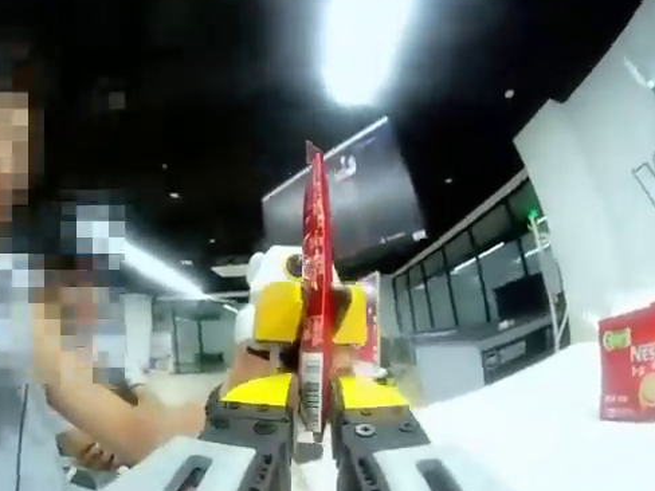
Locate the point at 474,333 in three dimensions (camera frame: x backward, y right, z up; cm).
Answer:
(-233.7, 139.7, -83.1)

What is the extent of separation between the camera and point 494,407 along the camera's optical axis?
47.7 centimetres

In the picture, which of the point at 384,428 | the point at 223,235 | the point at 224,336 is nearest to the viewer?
the point at 384,428

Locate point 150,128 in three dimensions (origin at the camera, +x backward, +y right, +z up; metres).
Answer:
(-1.846, -1.436, 0.966)

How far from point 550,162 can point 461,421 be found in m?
2.52

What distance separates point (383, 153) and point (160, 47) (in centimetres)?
166.1

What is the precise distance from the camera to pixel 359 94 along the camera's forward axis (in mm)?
1888

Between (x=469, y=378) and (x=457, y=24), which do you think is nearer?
(x=457, y=24)

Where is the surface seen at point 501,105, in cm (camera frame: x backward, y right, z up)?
(-192.2, 154.3, 122.1)

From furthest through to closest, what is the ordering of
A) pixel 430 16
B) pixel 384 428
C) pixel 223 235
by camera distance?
pixel 223 235 > pixel 430 16 > pixel 384 428

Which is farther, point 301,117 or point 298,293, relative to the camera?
point 301,117

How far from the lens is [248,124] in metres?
2.06

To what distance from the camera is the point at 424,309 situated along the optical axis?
5.03 metres

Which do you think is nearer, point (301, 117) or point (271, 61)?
point (271, 61)

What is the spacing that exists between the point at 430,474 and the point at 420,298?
5.46 metres

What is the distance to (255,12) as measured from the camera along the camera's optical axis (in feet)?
3.87

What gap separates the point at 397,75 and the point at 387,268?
4.06m

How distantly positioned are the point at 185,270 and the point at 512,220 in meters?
5.38

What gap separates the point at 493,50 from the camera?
1.41 m

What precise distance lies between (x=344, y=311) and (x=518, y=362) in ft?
8.01

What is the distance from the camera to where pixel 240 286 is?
4864mm

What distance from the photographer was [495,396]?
1.773ft

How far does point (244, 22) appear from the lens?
1.23 metres
